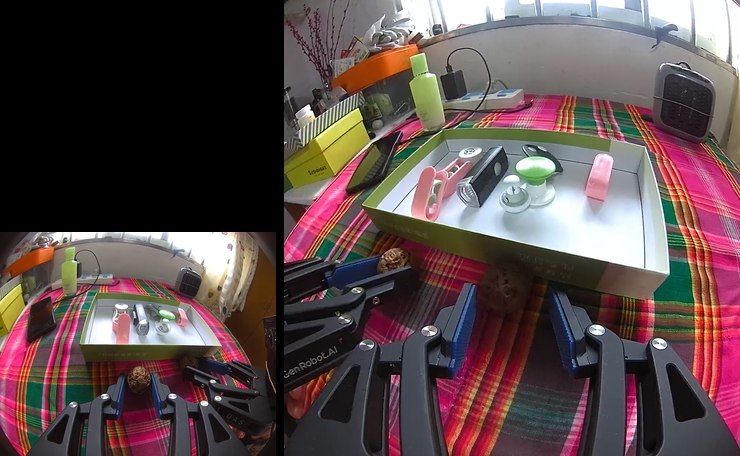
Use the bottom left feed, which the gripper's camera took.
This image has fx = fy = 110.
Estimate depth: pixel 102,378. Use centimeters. 12.3cm.
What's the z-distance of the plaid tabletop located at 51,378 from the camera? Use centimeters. Close to 10.4cm.
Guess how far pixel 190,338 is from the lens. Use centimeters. Somewhere near 20.9cm.
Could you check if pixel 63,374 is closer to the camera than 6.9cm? no
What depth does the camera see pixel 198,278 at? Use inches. 12.9in or so.
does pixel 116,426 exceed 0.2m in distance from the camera no
